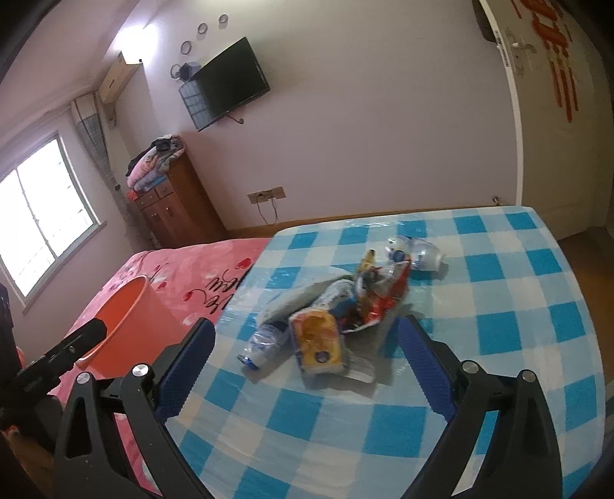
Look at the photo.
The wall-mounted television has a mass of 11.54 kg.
Depth estimate for the pink bedspread at (x=200, y=276), please. [centimeters] Digits only. Answer: 77.4
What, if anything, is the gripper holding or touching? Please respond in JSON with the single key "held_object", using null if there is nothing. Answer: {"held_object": null}
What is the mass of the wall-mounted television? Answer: The wall-mounted television has a mass of 11.54 kg.
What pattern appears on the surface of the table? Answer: The table surface has a blue and white checked pattern.
quick q: the red foil wrapper at (x=380, y=292) farther from cam than the crushed plastic bottle at (x=265, y=342)? True or false? Answer: false
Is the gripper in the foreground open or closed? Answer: The gripper is open.
Give me the depth of the orange snack packet at (x=319, y=342). [centimeters] Digits only. Answer: 24.7
